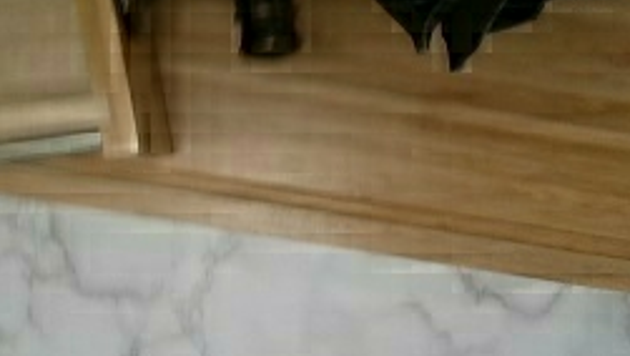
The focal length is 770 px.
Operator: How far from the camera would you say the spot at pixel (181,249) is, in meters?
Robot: 0.37 m
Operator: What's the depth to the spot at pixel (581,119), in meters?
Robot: 0.36 m
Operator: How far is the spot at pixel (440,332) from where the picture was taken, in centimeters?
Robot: 38 cm
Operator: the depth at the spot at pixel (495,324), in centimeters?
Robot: 38 cm
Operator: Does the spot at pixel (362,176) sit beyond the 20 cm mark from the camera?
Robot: yes
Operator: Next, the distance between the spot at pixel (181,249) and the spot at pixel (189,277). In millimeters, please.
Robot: 14 mm
